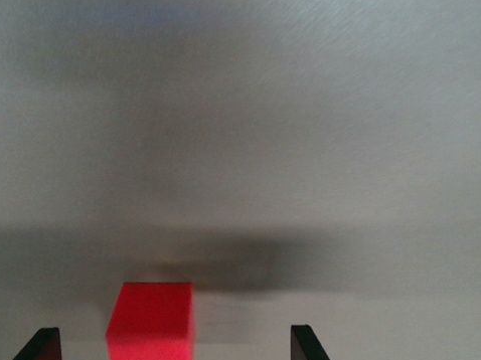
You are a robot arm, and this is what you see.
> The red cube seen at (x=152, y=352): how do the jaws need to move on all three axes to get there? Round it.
Left by 1 cm; down by 1 cm; back by 0 cm.
